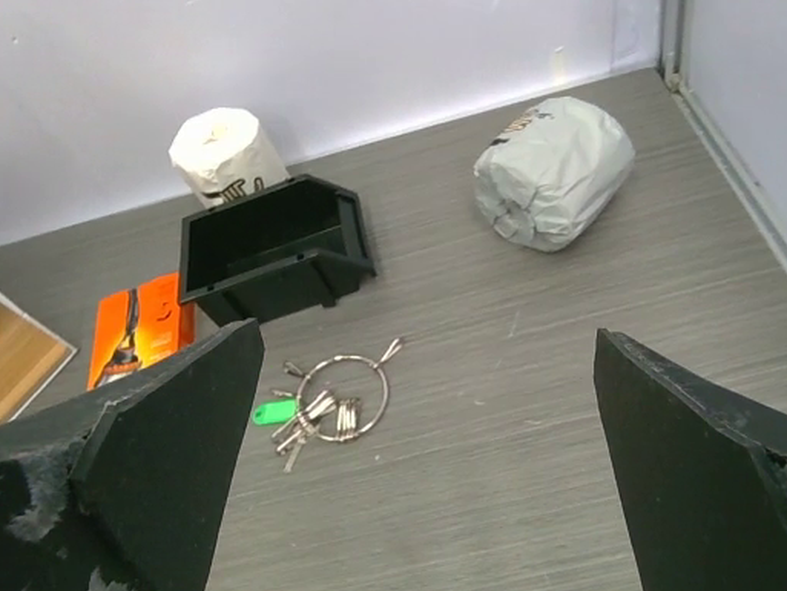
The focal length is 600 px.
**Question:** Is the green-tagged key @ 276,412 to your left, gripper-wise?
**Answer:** Yes.

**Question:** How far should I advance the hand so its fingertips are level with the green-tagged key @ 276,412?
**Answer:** Estimated 16.6 cm.

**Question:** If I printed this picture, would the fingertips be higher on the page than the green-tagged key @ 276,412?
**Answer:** Yes.

